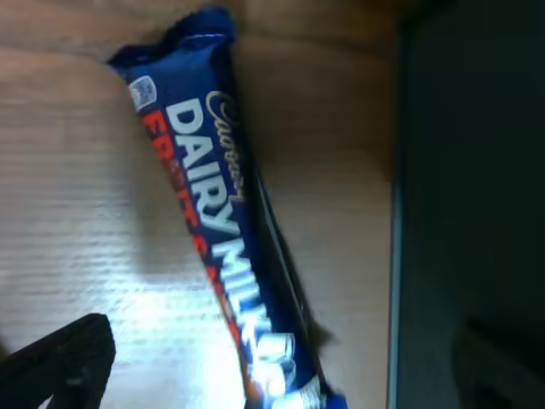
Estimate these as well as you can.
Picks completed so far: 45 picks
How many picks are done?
45 picks have been completed so far.
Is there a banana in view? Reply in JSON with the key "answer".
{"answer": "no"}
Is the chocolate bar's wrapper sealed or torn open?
The wrapper looks sealed.
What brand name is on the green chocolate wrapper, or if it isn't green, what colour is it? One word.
Blue
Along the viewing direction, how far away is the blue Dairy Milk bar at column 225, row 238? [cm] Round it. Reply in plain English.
The distance from the camera to the blue Dairy Milk bar at column 225, row 238 is 11 centimeters.
